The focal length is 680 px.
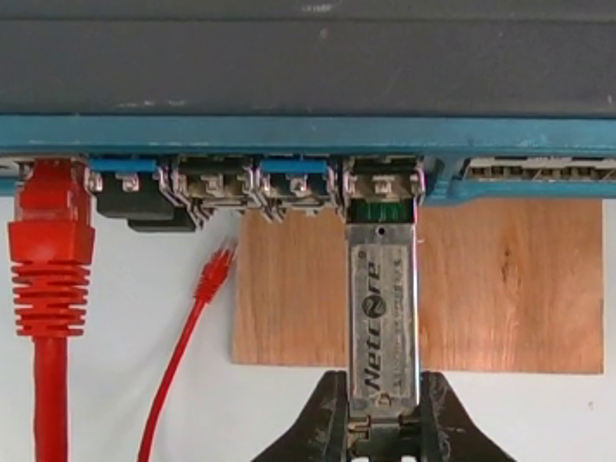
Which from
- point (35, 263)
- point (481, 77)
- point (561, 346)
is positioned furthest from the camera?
point (561, 346)

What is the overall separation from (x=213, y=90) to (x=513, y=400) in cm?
32.9

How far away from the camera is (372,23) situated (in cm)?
11.2

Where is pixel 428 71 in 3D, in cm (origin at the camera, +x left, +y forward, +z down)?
(-1.9, 11.0, -2.5)

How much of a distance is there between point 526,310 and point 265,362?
6.25 inches

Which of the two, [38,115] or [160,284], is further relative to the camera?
[160,284]

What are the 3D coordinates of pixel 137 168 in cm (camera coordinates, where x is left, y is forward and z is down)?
(2.8, 12.1, -1.0)

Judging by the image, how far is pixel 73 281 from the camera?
0.443 feet

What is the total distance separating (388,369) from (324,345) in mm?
275

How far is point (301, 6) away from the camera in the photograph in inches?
4.49

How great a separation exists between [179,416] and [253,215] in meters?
0.130

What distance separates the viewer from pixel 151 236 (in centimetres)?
43.7

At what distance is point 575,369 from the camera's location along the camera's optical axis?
0.376 m

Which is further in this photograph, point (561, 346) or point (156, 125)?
point (561, 346)

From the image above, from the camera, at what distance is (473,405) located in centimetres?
38.9

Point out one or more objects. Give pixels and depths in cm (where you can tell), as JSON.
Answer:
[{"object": "thin red wire", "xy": [182, 353]}, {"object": "wooden board", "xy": [511, 284], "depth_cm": 39.0}, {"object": "plug", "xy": [386, 319], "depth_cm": 12.9}, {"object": "thick red cable", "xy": [51, 267]}, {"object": "port", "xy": [383, 187], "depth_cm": 11.8}]

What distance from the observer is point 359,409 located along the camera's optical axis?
0.129 meters

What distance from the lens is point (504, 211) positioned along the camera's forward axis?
0.398 metres
